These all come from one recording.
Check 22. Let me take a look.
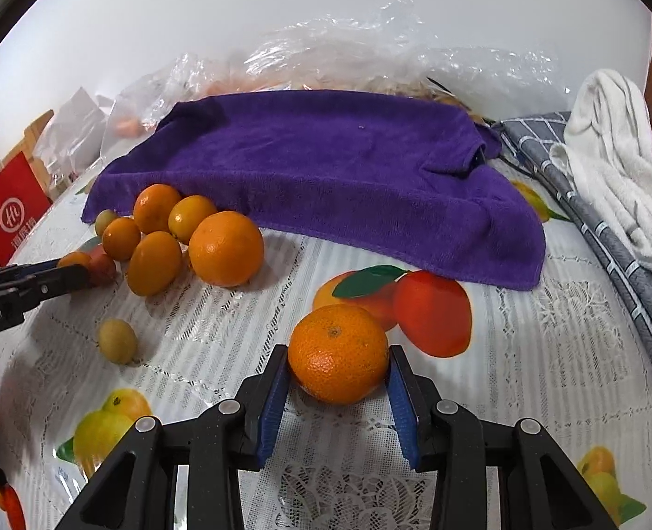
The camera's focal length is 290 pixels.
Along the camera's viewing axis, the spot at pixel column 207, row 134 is 306 millimetres out.
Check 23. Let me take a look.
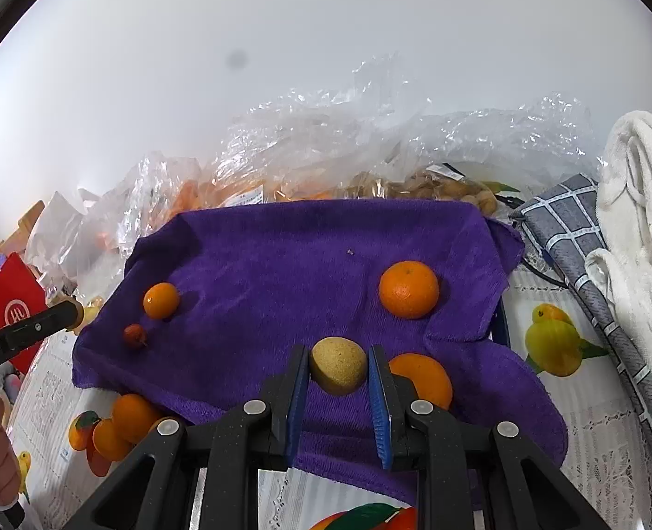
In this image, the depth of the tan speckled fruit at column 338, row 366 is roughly 105 millimetres.
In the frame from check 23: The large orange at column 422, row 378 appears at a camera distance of 121 millimetres.
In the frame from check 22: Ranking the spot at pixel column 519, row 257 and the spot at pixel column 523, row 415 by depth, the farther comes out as the spot at pixel column 519, row 257.
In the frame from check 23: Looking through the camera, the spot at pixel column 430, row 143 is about 210 millimetres away.
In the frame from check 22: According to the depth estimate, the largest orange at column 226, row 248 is 133 millimetres from the camera.
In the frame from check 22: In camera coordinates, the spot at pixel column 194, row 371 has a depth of 122 millimetres.
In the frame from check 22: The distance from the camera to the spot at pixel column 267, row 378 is 90 millimetres.
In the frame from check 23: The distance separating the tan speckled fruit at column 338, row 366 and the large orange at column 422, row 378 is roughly 45 millimetres.
